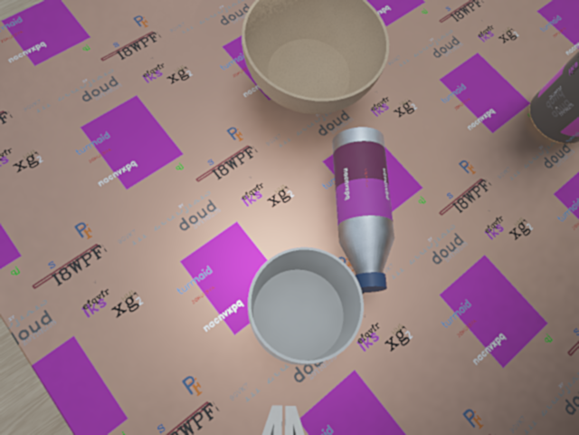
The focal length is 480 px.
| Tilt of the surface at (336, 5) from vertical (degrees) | 15° |
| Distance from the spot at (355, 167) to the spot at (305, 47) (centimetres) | 18.4 cm |
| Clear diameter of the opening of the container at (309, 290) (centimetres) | 9.3 cm |
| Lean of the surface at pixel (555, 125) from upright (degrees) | 0° |
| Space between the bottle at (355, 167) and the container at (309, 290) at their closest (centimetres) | 0.6 cm |
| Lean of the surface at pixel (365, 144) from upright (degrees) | 89° |
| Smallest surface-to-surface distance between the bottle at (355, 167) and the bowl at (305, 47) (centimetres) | 2.5 cm |
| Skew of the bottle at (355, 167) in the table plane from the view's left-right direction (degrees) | 88° |
